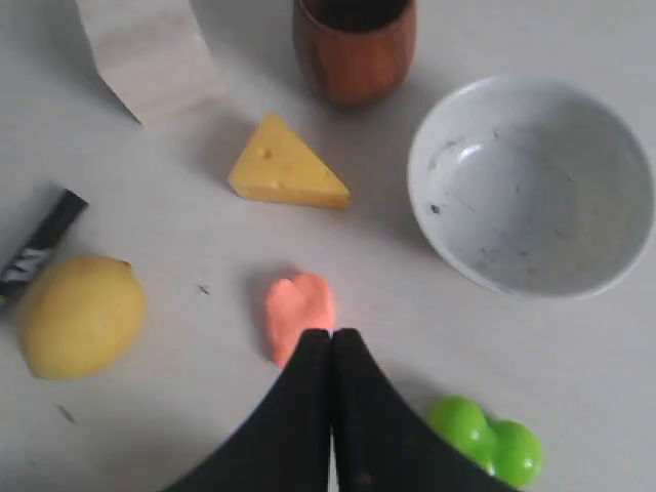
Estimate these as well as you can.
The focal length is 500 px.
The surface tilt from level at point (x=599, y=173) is 59°.
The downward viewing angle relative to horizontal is 76°.
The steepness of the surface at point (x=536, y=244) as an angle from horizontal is 18°.
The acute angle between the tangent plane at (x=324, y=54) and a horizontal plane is 82°.
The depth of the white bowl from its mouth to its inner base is 0.046 metres.
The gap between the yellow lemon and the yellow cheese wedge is 0.073 metres.
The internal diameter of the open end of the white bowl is 0.122 metres.
